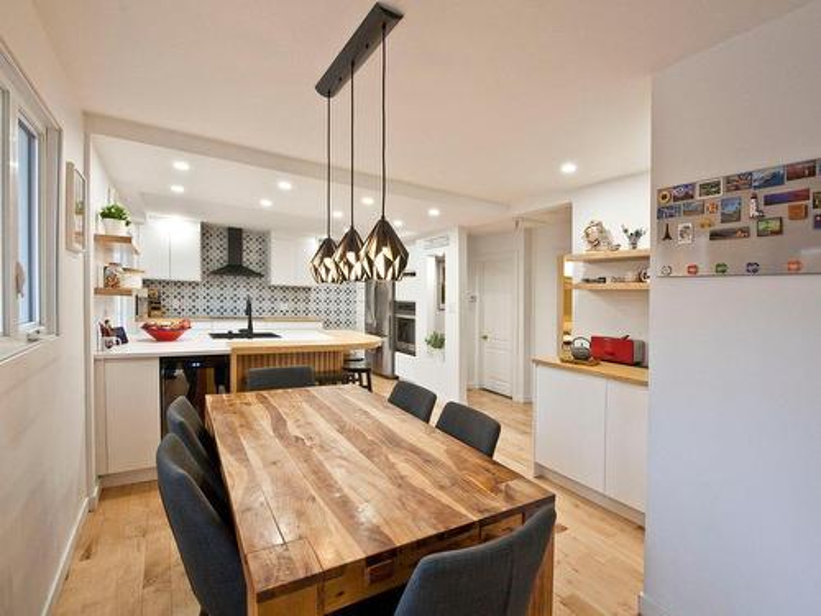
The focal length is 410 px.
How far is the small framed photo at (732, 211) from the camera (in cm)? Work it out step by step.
Edges: (730, 196), (730, 222)
Actual size ≈ 9.9 cm
Apparent size = 222 - 196 = 26 px
Depth = focal length × actual size / apparent size = 410 × 9.9 / 26 = 156.1 cm
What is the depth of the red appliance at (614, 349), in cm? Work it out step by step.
Edges: (590, 348), (645, 351)
Actual size ≈ 40.8 cm
Apparent size = √((645 - 590)² + (351 - 348)²) = 55 px
Depth = focal length × actual size / apparent size = 410 × 40.8 / 55 = 304.1 cm
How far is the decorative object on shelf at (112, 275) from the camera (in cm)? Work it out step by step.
Edges: (112, 262), (112, 289)
Actual size ≈ 19.1 cm
Apparent size = 289 - 262 = 27 px
Depth = focal length × actual size / apparent size = 410 × 19.1 / 27 = 290.0 cm
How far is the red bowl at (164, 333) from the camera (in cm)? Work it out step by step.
Edges: (142, 328), (185, 330)
Actual size ≈ 38.0 cm
Apparent size = √((185 - 142)² + (330 - 328)²) = 43 px
Depth = focal length × actual size / apparent size = 410 × 38.0 / 43 = 362.3 cm
